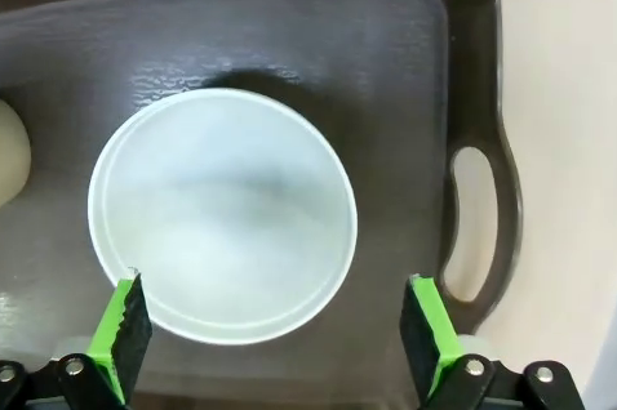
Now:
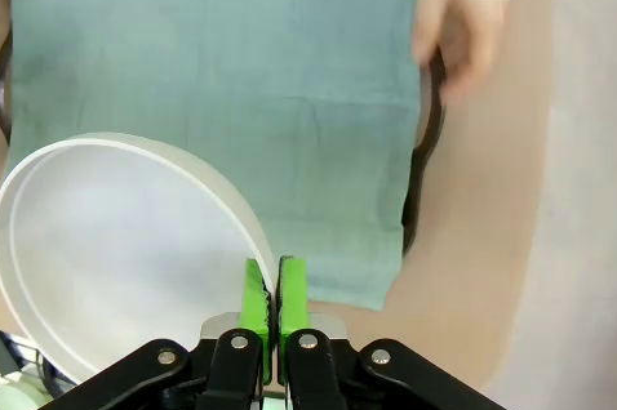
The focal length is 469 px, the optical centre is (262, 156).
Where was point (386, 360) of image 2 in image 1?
on the gripper
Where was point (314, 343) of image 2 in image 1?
on the gripper
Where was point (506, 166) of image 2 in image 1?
[580, 289]
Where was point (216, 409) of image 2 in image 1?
on the gripper
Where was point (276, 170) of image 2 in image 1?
hidden
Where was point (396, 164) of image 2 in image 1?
hidden
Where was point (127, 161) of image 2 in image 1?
moved
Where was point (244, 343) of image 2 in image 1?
on the gripper
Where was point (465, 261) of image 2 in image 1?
hidden
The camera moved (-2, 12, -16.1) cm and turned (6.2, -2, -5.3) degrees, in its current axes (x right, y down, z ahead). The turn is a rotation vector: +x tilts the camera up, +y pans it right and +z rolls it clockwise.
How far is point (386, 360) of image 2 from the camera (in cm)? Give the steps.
In image 1: it moves with the camera, so can't triangulate
Depth: about 10.2 cm
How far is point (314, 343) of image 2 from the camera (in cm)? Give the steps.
In image 1: it moves with the camera, so can't triangulate
Depth: about 11.0 cm
